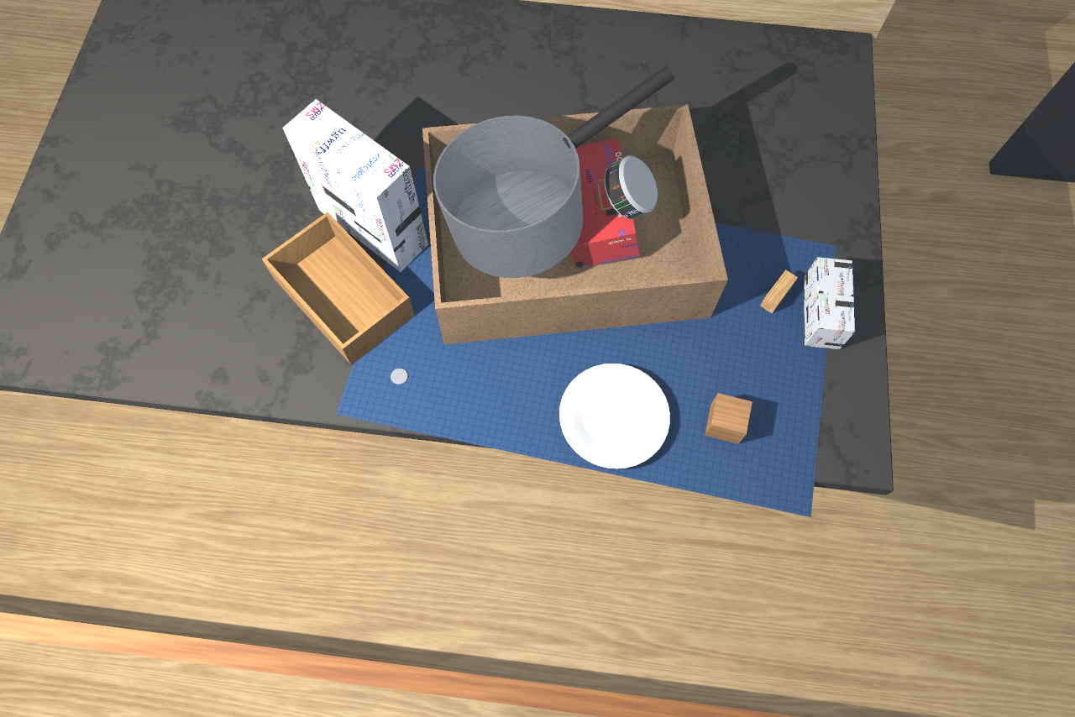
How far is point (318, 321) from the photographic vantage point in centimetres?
114.7

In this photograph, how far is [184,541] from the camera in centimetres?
172.3

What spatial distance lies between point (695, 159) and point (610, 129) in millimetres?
146

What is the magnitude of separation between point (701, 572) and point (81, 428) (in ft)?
4.601

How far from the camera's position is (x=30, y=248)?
4.136 feet

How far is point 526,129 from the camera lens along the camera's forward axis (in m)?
1.156

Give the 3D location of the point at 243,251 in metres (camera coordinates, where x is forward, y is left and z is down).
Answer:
(1.260, 0.456, -0.166)

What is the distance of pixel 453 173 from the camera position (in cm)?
116.9

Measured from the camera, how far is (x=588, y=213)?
119.3 cm

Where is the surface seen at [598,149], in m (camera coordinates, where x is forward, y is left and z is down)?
(1.229, -0.092, -0.318)

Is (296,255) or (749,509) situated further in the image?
(749,509)

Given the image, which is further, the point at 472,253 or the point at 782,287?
the point at 782,287

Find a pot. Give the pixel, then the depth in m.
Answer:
(521,187), 1.222 m

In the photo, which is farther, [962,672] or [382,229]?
[962,672]

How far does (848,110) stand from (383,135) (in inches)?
30.80

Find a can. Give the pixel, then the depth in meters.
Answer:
[631,187], 1.129 meters

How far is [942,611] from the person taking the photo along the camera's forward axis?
1.674m

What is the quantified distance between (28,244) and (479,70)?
0.776 m

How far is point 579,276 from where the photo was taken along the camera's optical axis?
1241 mm
